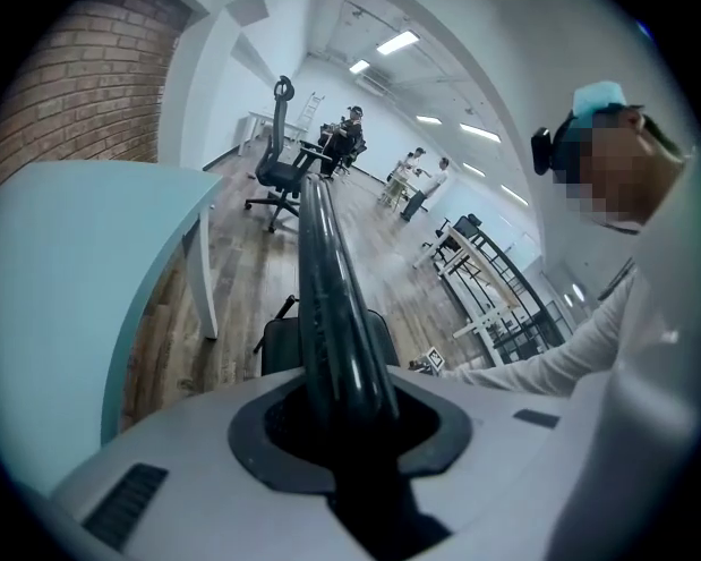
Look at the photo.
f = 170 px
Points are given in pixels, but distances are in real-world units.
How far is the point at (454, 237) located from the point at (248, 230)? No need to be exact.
231 cm

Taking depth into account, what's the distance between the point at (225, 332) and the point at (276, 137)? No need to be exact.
135 cm

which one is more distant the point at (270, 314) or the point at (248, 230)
the point at (248, 230)

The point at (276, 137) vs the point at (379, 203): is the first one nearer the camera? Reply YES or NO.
YES

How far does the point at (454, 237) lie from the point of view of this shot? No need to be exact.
199 cm

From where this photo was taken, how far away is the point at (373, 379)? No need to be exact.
7 cm

